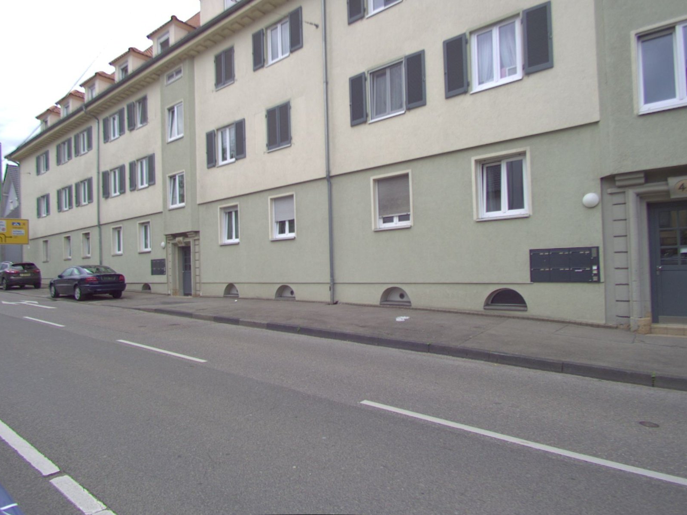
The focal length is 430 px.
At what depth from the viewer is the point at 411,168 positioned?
11.3 metres

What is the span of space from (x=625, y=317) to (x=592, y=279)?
88cm

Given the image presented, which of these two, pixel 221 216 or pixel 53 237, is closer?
pixel 221 216

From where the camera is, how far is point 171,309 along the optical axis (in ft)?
45.9

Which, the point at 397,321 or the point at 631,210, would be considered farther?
the point at 397,321

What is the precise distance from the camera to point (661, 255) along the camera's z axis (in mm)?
8549

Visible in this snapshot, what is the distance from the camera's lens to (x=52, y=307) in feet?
53.9

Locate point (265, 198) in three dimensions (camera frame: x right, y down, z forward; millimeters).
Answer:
(-2726, -1990, 14656)

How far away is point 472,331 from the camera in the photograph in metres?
8.74

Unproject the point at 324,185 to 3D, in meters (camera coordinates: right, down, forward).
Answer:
(-0.59, -2.14, 13.06)

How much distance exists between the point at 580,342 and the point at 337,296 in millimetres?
6705

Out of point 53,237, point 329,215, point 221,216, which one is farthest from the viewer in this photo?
point 53,237

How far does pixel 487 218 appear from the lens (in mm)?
10360

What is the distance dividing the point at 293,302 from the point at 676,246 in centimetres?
969

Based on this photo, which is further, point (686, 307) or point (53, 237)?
point (53, 237)

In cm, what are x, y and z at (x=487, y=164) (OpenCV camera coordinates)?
(337, -215, 1041)

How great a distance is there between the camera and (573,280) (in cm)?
910

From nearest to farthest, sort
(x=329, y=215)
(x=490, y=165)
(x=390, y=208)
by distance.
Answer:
(x=490, y=165), (x=390, y=208), (x=329, y=215)

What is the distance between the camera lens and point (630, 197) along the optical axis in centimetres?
856

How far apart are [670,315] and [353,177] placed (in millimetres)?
7767

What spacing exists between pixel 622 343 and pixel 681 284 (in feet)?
7.12

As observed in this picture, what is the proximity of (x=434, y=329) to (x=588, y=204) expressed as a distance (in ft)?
12.9

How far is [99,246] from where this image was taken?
22.3 metres
